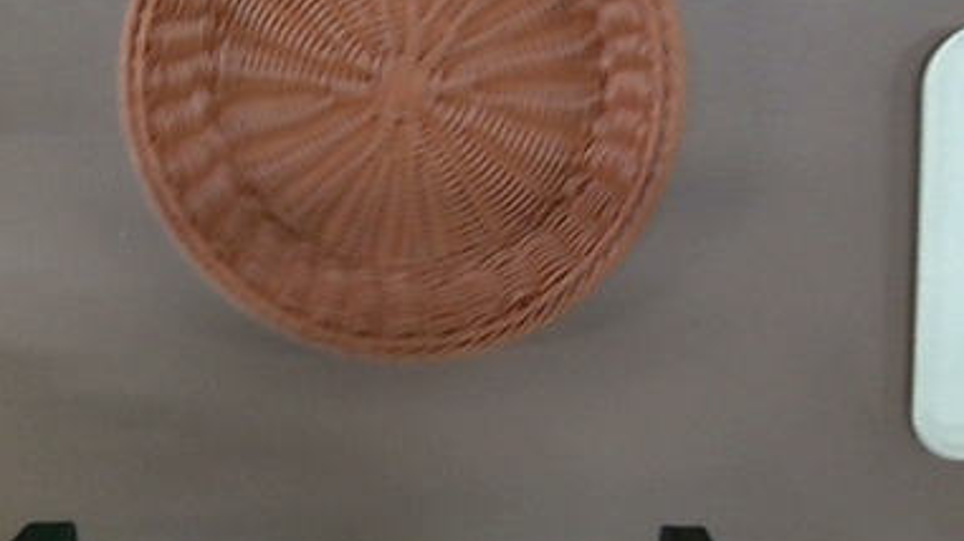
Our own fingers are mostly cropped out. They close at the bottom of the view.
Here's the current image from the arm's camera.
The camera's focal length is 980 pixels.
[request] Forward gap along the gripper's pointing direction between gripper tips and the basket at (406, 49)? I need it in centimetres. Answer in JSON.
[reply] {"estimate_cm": 40.4}
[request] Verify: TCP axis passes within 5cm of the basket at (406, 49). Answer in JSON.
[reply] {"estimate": false}
